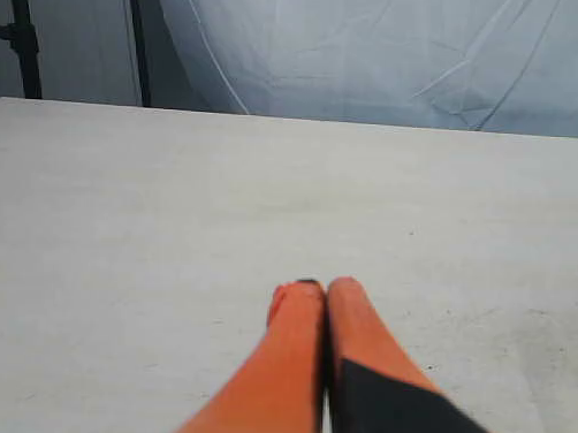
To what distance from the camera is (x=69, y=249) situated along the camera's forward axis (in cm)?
44.6

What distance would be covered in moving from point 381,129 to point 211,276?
0.317 meters

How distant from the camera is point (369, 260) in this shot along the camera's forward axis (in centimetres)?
44.4

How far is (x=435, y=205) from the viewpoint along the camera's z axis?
0.514m

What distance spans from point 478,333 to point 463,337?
1.2 cm

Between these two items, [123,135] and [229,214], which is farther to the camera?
[123,135]

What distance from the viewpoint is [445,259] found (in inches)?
17.63

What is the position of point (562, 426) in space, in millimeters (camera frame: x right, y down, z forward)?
(154, 117, 324)

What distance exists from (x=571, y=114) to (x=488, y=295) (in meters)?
0.391

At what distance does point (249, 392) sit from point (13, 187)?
50.3 centimetres

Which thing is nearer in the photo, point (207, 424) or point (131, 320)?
point (207, 424)

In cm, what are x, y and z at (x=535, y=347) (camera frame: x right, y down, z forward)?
(16.1, 8.5, 37.3)

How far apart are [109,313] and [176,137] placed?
27.0 centimetres

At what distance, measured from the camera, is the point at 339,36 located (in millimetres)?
660

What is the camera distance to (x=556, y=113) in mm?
690

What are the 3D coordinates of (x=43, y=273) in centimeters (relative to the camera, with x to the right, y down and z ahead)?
(-17.5, 4.0, 42.3)

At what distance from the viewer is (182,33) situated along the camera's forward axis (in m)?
0.768

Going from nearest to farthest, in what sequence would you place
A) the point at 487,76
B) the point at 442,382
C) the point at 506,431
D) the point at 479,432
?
the point at 479,432 → the point at 506,431 → the point at 442,382 → the point at 487,76

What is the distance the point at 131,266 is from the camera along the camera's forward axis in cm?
43.1

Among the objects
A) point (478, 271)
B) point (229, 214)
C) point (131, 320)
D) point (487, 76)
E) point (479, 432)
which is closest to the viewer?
point (479, 432)

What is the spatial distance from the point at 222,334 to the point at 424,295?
0.146 m

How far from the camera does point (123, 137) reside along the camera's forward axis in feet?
2.003

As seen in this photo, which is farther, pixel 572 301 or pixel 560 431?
pixel 572 301
